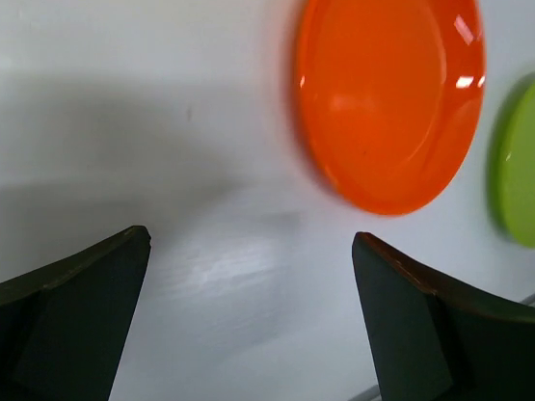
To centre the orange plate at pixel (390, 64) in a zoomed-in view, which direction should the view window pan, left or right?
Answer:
right
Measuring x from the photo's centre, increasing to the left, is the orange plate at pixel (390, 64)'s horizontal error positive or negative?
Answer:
negative
